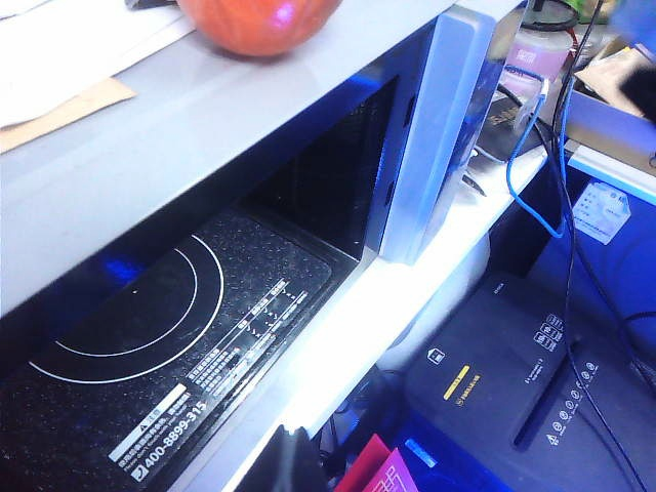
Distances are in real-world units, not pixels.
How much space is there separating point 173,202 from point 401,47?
16.2 cm

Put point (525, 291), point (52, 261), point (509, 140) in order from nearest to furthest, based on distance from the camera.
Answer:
point (52, 261) → point (509, 140) → point (525, 291)

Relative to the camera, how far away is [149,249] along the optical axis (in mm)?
156

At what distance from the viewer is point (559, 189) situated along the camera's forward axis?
685 millimetres

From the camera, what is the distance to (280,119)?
7.39 inches

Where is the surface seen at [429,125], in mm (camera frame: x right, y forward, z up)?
(70, 350, 91)

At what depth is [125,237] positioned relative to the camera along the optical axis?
142mm

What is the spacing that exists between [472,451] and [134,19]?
1.978 ft

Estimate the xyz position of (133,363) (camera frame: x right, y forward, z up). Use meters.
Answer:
(-0.149, 0.342, -0.085)

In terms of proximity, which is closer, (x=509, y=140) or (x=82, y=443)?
(x=82, y=443)

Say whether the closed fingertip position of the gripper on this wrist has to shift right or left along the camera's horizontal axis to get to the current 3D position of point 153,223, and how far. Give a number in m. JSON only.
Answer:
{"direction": "left", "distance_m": 0.050}

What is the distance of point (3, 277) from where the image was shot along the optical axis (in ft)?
0.409

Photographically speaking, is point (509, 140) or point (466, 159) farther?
point (509, 140)

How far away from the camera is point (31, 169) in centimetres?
15.2

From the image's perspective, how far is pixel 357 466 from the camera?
0.580 meters

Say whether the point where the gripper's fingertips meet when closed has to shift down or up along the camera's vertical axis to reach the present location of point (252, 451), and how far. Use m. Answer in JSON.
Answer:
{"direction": "down", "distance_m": 0.109}

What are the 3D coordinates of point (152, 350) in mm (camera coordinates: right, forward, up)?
(-139, 351, -77)

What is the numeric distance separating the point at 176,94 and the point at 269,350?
0.737 ft

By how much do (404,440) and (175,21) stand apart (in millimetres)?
650

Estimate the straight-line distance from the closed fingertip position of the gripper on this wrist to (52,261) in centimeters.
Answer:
8.5

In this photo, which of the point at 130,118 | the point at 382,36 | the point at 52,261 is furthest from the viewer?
the point at 382,36

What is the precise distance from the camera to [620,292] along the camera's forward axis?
728mm

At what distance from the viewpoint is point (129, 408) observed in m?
0.320

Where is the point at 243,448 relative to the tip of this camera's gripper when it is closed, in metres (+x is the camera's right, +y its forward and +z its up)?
(-0.058, 0.241, -0.107)

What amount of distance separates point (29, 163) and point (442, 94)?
0.260m

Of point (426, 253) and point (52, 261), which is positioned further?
point (426, 253)

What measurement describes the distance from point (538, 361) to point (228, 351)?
0.531 m
